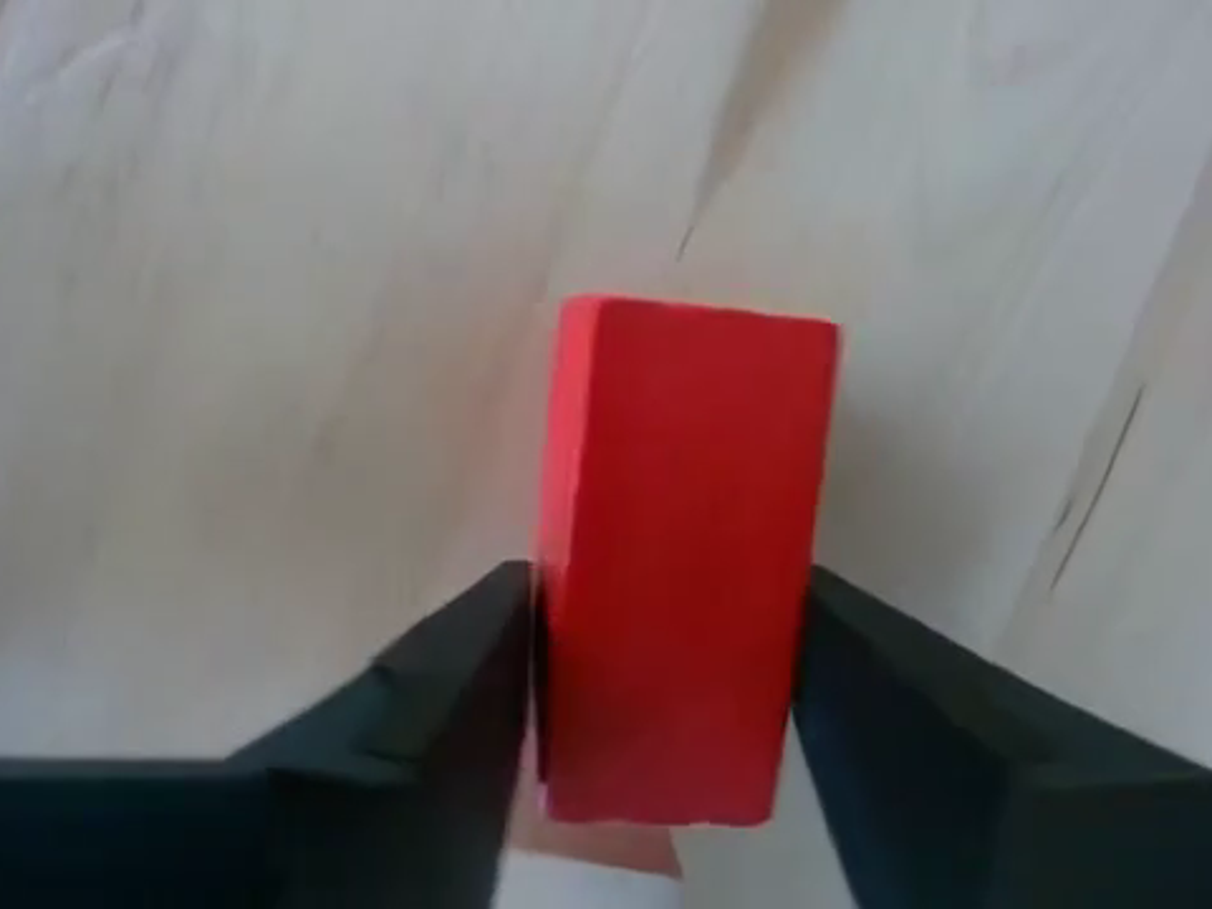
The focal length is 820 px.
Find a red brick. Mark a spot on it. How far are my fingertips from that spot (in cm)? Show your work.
Where the fingertips would meet: at (669, 606), depth ≈ 11.0 cm
Red brick: at (677, 594), depth ≈ 9.2 cm
Ahead = object depth - fingertip depth = 9.2 - 11.0 = -1.8 cm
Right of the fingertips ≈ -0.1 cm
Down from the fingertips ≈ -0.4 cm
Distance = sqrt(ahead^2 + right^2 + down^2) = sqrt((-1.8)^2 + (-0.1)^2 + (-0.4)^2) = 1.8 cm
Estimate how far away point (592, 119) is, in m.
0.113
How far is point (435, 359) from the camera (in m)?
0.115
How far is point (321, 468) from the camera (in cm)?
11.5
